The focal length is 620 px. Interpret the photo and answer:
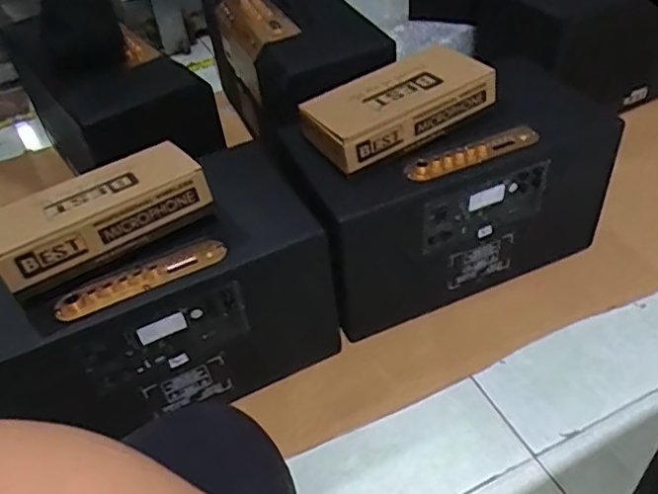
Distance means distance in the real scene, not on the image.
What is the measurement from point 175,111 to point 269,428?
23.17 inches

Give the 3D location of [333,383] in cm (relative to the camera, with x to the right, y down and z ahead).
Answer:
(0.7, 22.3, 100.4)

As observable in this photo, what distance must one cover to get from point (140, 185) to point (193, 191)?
0.070m

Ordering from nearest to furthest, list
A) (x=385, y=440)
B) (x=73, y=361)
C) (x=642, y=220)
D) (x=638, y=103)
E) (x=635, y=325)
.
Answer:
(x=73, y=361) → (x=385, y=440) → (x=635, y=325) → (x=642, y=220) → (x=638, y=103)

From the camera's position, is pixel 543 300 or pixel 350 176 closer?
pixel 350 176

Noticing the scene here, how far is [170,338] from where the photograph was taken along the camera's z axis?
857mm

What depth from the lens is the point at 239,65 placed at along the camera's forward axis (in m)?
1.563

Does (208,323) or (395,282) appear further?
(395,282)

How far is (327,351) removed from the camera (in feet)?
3.363

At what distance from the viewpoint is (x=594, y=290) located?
3.683ft

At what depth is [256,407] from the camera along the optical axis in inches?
38.50

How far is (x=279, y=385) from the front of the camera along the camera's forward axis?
1012 mm

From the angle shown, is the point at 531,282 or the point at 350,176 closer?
the point at 350,176

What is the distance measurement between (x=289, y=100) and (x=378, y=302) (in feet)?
1.332

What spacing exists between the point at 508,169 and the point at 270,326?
17.70 inches

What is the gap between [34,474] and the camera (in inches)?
10.68

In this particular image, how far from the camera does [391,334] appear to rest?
107.3cm

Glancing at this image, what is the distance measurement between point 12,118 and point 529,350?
173.2 cm

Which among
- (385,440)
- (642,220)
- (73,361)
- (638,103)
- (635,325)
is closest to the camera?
(73,361)

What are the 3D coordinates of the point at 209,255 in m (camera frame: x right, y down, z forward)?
(-0.165, 0.012, 0.857)

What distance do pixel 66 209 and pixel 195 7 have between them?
1.409 metres

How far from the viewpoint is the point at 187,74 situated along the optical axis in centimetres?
109.2

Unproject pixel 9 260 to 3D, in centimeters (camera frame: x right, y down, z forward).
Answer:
(-38.7, 1.6, 74.7)
